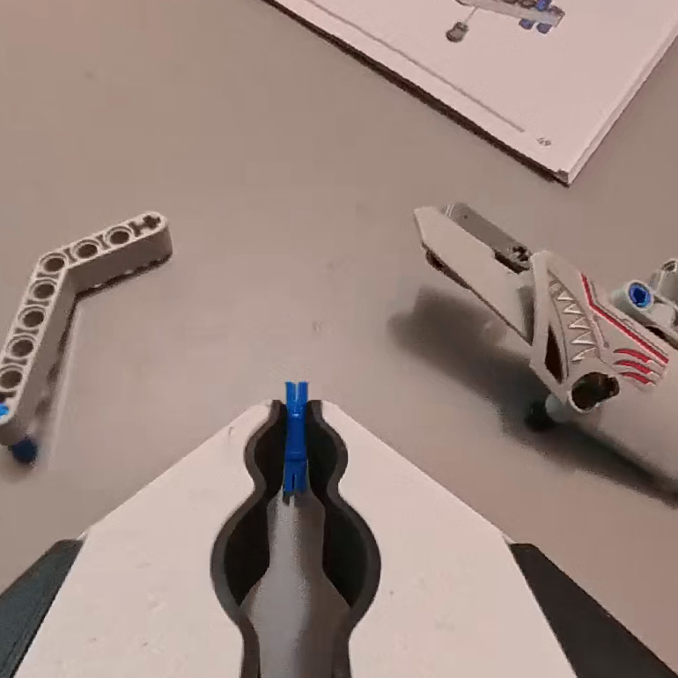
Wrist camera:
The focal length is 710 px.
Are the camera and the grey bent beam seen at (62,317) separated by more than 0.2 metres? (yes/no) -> no
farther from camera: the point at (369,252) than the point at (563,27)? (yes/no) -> no
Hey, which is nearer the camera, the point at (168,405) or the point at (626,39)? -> the point at (168,405)
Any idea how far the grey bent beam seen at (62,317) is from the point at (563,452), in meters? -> 0.118 metres
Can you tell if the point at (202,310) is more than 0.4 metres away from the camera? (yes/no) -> no
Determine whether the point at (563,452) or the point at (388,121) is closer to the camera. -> the point at (563,452)
